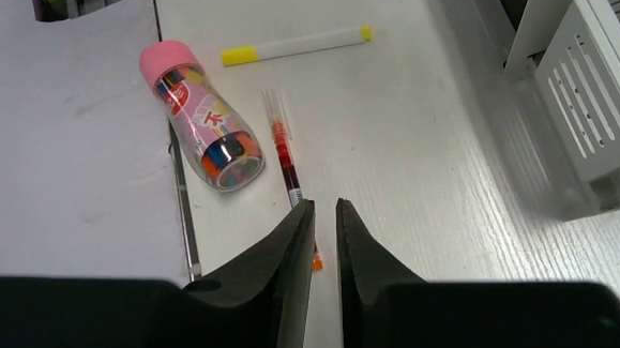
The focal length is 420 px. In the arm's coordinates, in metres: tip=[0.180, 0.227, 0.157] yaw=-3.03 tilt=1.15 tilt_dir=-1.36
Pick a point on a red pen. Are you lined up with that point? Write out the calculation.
Red pen: pixel (282, 133)
Going straight down, the gripper lands at: (378, 240)
Error right in the image ≈ -0.071 m
Error up in the image ≈ 0.078 m
Image right, in the arm's axes = (cos(yaw), sin(yaw)) = (cos(-3.03), sin(-3.03)) = (-0.994, -0.111)
Image up, in the arm's axes = (-sin(yaw), cos(yaw)) = (0.111, -0.994)
Move = error right × image right + error up × image up = -0.071 × (-0.994, -0.111) + 0.078 × (0.111, -0.994) = (0.079, -0.070) m
New position = tip + move = (0.180, 0.227) + (0.079, -0.070) = (0.259, 0.157) m
Distance to move = √(0.079² + (-0.070)²) = 0.106 m
Lined up (within 0.02 m)? 0.106 ≥ 0.02, so no
